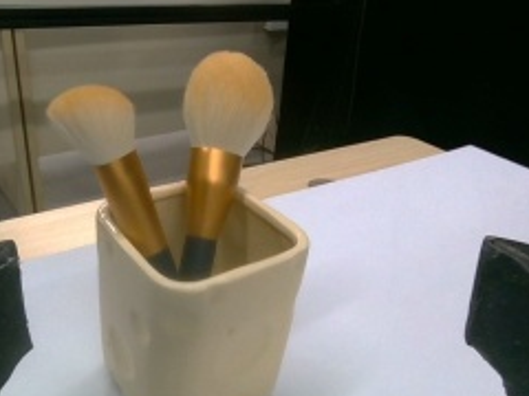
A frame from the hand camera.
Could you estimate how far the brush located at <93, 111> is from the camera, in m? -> about 0.187 meters
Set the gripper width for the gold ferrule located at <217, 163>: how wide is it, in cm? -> about 2.2 centimeters
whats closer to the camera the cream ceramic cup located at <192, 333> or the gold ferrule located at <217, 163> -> the cream ceramic cup
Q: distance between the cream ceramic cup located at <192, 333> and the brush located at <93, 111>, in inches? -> about 3.8 inches
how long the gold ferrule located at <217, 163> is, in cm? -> about 4.3 centimeters
